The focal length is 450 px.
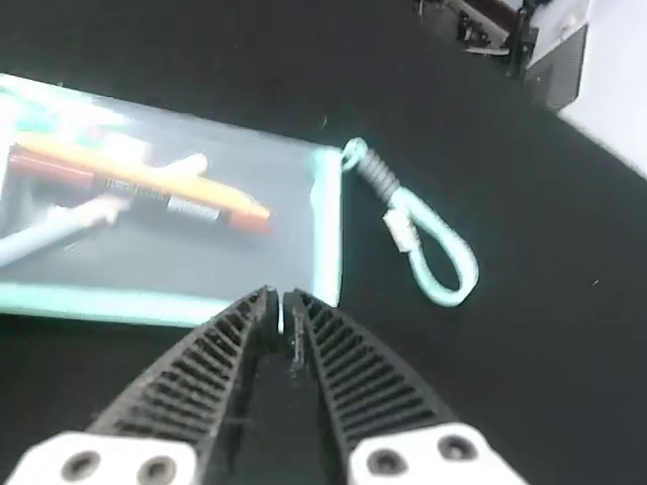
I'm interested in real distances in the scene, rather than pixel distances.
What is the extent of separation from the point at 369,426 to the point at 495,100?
361 mm

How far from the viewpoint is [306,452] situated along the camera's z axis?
0.250 m

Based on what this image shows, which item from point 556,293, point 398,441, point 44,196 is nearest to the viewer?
point 398,441

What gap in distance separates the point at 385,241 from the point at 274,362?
10.8 cm

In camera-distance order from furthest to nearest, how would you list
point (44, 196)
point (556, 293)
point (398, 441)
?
point (556, 293)
point (44, 196)
point (398, 441)

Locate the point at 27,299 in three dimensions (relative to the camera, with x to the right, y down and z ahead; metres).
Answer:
(-0.152, 0.028, 0.229)

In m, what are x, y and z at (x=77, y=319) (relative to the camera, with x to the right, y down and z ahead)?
(-0.131, 0.040, 0.235)

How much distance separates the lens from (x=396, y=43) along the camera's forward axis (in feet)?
1.202

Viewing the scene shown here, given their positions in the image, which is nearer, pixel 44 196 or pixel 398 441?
pixel 398 441

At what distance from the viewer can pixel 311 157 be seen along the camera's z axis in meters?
0.307

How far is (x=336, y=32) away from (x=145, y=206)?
0.198 metres

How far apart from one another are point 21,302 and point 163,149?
4.41 inches

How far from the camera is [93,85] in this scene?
275 mm

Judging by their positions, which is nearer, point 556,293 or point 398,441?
point 398,441

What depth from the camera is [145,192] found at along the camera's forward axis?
0.864 feet

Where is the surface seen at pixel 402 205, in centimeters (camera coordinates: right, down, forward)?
(4.8, -2.6, 31.3)

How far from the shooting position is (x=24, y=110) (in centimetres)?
25.4

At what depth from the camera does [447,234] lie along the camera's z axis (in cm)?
31.5

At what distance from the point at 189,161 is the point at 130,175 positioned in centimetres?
3.4

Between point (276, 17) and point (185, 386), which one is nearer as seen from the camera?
point (185, 386)

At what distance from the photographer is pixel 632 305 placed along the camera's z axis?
14.28 inches

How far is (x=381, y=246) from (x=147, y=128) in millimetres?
164

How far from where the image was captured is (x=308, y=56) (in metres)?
0.334
